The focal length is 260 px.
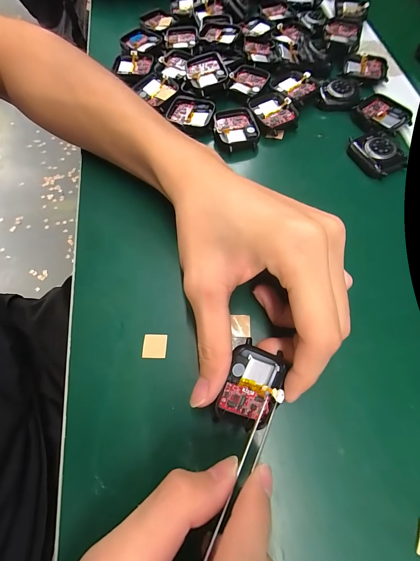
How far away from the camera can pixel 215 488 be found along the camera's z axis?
112 mm

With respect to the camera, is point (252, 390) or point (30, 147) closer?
point (252, 390)

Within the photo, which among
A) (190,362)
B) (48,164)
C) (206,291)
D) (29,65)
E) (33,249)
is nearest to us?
(206,291)

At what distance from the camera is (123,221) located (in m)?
0.213

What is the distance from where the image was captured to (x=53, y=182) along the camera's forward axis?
3.938 feet

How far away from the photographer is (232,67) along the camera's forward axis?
26.6cm

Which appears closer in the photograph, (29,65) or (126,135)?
(126,135)

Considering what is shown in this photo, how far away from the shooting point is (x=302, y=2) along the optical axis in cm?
31.7

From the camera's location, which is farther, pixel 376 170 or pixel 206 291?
pixel 376 170

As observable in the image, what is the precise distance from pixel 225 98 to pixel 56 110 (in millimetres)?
154

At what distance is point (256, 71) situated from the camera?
0.886 feet

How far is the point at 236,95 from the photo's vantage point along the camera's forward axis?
257 millimetres

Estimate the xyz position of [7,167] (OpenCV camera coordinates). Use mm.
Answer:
(-995, -553, 1274)

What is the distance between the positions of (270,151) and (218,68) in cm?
10.2

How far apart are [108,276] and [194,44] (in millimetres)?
282

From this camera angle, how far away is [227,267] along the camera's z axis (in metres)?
0.138

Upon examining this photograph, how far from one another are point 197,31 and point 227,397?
15.14 inches

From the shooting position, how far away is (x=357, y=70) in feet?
0.881

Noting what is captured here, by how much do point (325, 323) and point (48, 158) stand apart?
160.2cm

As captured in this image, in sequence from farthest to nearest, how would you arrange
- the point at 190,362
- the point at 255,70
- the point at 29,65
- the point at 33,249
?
1. the point at 33,249
2. the point at 255,70
3. the point at 29,65
4. the point at 190,362

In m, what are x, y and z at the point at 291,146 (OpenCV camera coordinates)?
(0.078, -0.127, 0.246)

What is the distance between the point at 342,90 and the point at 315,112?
0.108 ft

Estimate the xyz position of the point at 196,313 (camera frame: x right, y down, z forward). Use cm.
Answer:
(-0.7, 1.8, 14.0)
